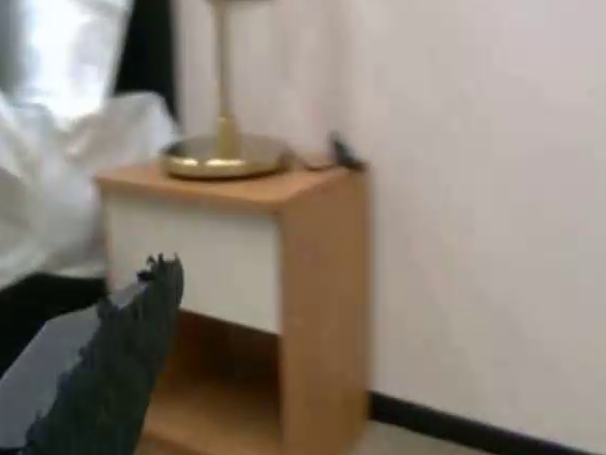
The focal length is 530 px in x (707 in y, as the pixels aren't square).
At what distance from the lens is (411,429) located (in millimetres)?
1104

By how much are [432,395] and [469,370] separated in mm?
93

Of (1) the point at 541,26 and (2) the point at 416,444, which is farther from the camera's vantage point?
(2) the point at 416,444

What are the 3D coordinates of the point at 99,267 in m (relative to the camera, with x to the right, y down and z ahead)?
(-0.392, 0.061, 1.050)

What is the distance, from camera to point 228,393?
113.6 centimetres

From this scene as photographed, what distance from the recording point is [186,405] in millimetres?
1108

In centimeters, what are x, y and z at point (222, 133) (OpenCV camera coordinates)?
(-14.3, -12.6, 97.5)

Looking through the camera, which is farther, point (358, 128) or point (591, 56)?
point (358, 128)

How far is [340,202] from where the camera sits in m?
0.950

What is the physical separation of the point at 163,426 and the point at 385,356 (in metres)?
0.470

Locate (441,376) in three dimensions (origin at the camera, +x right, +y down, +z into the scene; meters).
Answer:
(0.290, 0.233, 1.055)

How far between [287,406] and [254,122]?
53.8cm

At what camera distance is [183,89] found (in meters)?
1.283

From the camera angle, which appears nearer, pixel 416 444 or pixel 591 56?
pixel 591 56

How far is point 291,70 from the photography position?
1133 millimetres

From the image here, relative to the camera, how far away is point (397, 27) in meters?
0.999

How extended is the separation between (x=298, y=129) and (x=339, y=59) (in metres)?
0.146

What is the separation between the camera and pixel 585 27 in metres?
0.829

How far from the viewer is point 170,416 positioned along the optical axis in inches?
42.44

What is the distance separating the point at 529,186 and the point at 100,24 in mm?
875

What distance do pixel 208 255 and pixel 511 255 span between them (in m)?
0.548
